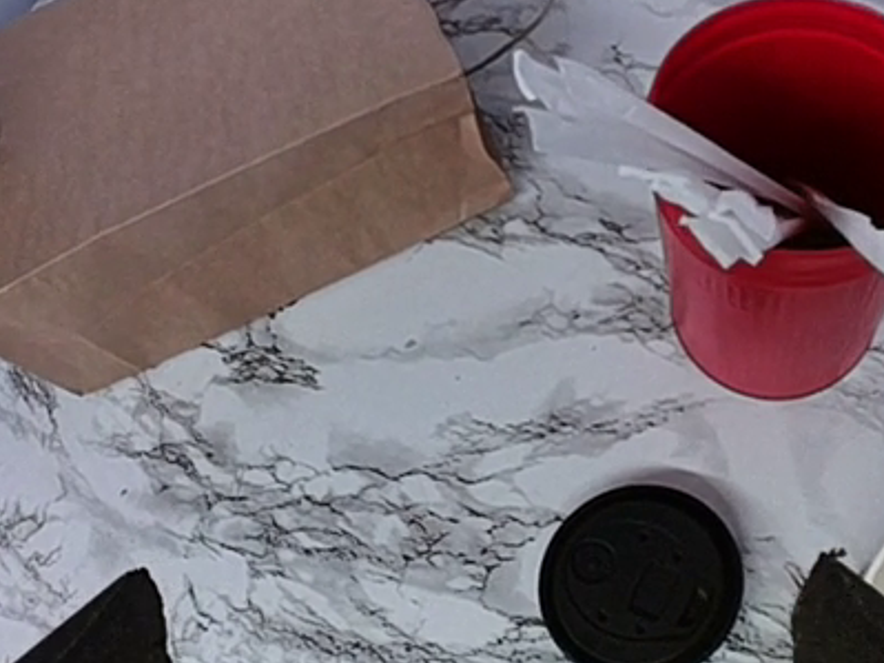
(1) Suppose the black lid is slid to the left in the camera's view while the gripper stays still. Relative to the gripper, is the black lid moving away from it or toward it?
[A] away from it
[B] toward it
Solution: B
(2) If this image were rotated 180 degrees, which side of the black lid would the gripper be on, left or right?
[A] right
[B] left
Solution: A
